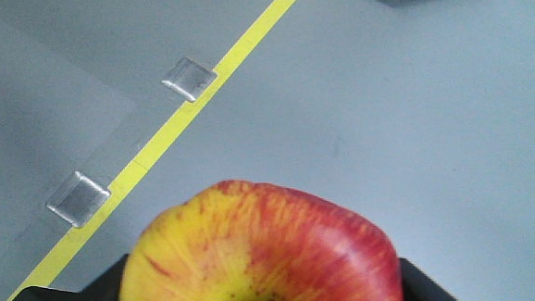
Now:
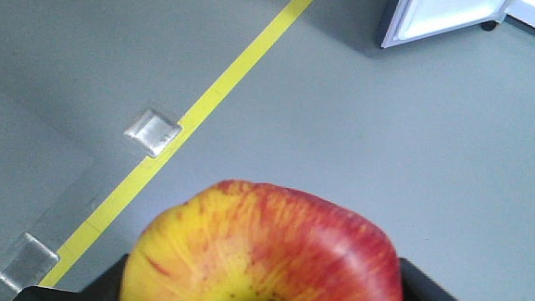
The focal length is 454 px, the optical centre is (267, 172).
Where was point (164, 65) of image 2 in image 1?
[196, 17]
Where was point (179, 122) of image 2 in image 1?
[214, 70]
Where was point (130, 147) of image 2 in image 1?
[169, 93]
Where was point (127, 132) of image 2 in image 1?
[166, 80]
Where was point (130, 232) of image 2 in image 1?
[175, 169]
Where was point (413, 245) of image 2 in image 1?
[441, 176]
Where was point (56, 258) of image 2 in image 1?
[107, 194]
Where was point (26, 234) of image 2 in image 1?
[76, 173]
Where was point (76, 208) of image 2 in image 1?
[123, 149]
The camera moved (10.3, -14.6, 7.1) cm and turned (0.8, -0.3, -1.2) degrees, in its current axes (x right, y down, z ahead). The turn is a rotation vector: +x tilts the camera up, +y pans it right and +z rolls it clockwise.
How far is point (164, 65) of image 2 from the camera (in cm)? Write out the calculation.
In image 1: (196, 17)
Lens distortion: small
With the camera's turn undone = (196, 17) rotated by (-0.8, 0.3, 1.2) degrees = (202, 23)
Shift in y = 23 − 65 = -42 px
Pixels from centre = 23 − 172 = -149 px
Depth = (focal length × move down − pixels from centre × move ahead) ÷ shift = (454 × (-14.6) − (-149) × 7.1) ÷ (-42) = (-6628.4 − (-1057.9)) ÷ (-42) = -5570.5 ÷ (-42) = 132.6 cm
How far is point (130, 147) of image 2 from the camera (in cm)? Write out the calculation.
In image 1: (169, 93)
Lens distortion: small
With the camera's turn undone = (169, 93) rotated by (-0.8, 0.3, 1.2) degrees = (173, 98)
Shift in y = 98 − 147 = -49 px
Pixels from centre = 98 − 172 = -74 px
Depth = (focal length × move down − pixels from centre × move ahead) ÷ shift = (454 × (-14.6) − (-74) × 7.1) ÷ (-49) = (-6628.4 − (-525.4)) ÷ (-49) = -6103 ÷ (-49) = 124.6 cm
